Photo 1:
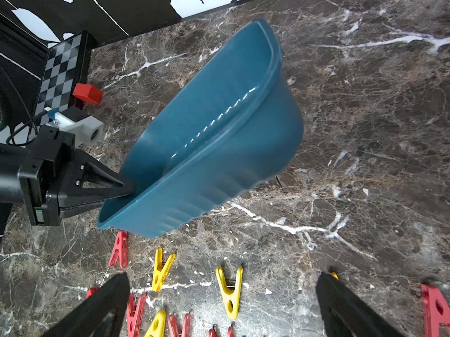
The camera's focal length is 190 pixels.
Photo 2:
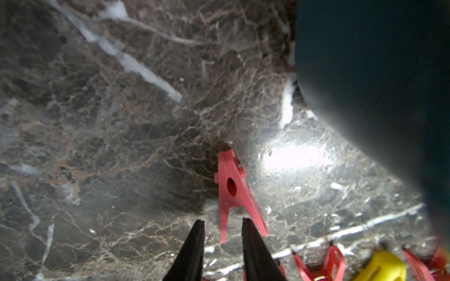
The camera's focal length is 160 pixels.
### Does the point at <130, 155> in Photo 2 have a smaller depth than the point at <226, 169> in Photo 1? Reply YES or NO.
YES.

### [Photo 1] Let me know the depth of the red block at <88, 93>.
Around 16 inches.

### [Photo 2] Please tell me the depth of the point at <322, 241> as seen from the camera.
Around 4 inches.

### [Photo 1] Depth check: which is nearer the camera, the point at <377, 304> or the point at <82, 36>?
The point at <377, 304>.

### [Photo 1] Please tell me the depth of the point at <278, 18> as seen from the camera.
Around 13 inches.

